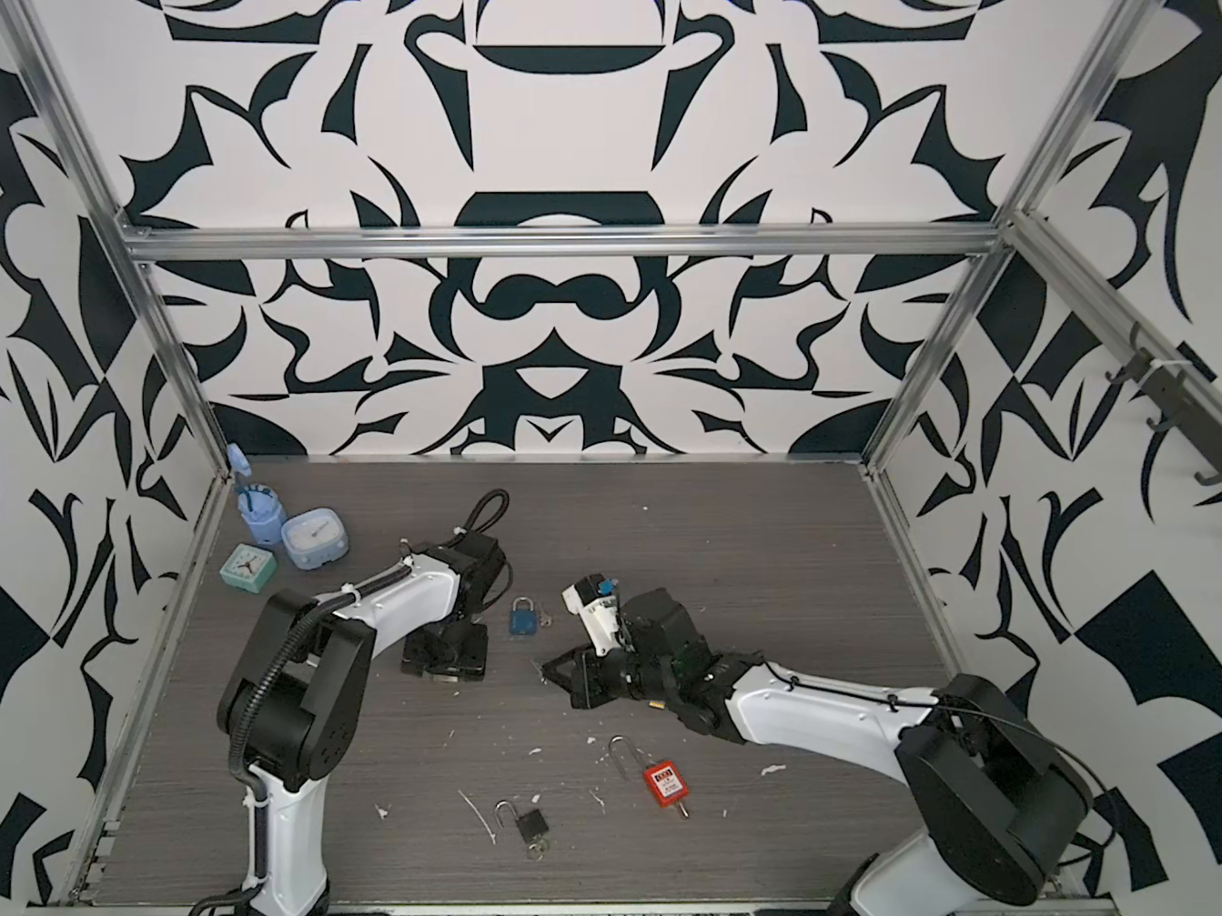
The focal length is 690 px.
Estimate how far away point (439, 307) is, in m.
1.06
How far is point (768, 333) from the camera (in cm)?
110.2
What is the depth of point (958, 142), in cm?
88.1
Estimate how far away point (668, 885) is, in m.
0.81
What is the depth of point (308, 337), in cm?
109.8
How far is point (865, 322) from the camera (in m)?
1.09
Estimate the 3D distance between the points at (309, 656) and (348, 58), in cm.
68.7
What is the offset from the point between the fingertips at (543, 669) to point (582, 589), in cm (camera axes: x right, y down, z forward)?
4.4, -10.6, -5.9
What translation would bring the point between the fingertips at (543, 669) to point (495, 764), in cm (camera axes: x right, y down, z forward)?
-6.2, 13.0, 3.1
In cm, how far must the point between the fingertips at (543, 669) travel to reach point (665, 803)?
22.2
